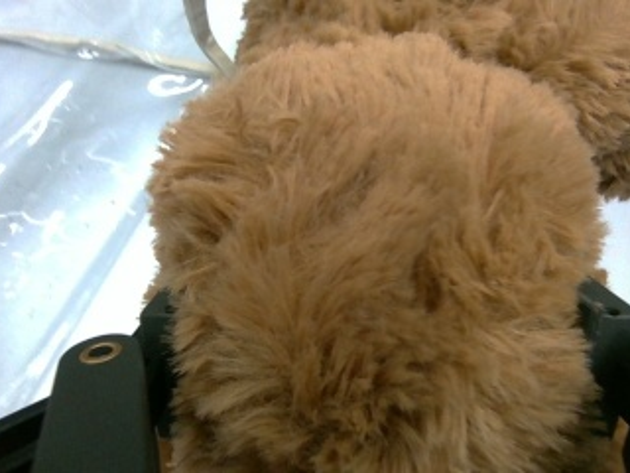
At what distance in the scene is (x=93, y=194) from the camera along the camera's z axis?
0.224 m

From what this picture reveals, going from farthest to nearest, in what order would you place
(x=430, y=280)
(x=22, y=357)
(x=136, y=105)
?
(x=136, y=105) > (x=22, y=357) > (x=430, y=280)

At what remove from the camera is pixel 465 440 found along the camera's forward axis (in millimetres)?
63

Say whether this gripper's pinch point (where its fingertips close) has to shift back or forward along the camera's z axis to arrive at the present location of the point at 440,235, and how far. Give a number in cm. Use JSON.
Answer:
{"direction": "back", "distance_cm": 4.4}

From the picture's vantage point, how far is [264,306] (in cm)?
7.0

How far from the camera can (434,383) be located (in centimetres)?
6.5

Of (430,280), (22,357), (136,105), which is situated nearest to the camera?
(430,280)

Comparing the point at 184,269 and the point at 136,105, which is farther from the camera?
the point at 136,105

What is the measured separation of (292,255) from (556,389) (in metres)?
0.049

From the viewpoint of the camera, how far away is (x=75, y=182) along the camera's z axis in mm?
228

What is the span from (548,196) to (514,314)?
0.071ft

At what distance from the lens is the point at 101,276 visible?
20.1 centimetres

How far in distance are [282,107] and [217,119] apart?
1.3cm

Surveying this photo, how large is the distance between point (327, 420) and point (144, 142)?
0.214 m

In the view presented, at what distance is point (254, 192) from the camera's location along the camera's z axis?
0.245 ft

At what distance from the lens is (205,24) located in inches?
9.02

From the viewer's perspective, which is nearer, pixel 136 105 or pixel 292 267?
pixel 292 267

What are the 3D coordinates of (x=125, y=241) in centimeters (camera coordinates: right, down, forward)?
(-9.2, 0.2, 20.9)

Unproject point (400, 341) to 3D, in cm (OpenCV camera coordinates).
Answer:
(1.3, 1.6, 6.6)

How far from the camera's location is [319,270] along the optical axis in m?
0.069

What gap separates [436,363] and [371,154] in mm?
36

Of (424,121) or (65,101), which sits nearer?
(424,121)

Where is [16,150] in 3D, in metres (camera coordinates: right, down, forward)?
(-0.164, -0.047, 0.240)

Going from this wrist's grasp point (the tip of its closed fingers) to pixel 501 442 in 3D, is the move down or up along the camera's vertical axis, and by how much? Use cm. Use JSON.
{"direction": "down", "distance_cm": 2.4}

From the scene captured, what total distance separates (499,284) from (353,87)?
0.044 m

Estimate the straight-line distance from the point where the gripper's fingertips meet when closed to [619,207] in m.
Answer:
0.171

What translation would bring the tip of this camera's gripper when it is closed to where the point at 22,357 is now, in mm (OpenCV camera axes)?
(-137, 44, 70)
